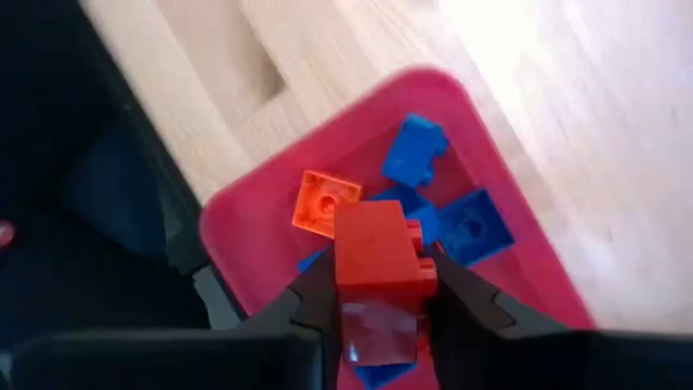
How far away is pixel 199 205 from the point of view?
0.752ft

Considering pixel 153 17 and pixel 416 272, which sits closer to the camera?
pixel 416 272

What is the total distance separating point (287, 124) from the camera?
208 mm

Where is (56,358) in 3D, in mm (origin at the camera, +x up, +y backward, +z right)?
(-17, -36, -30)

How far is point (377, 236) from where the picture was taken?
0.295ft

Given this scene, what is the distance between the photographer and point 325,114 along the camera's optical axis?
0.662 feet

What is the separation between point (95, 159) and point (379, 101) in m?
0.585

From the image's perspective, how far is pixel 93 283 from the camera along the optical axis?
1.855 ft

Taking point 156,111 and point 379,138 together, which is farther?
point 156,111

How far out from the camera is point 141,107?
9.01 inches

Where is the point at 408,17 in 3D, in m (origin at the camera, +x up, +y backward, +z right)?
(0.095, -0.185, 0.032)

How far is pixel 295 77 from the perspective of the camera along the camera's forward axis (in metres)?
0.203

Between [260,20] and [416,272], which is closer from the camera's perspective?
[416,272]

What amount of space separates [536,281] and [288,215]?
143 mm

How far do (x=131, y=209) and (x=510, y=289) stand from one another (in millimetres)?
594

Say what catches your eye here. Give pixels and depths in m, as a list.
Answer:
- red tray (255, 217): 0.216 m
- flat orange square (325, 203): 0.187 m
- red block (374, 260): 0.083 m

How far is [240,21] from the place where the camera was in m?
0.206

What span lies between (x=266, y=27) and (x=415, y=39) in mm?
86
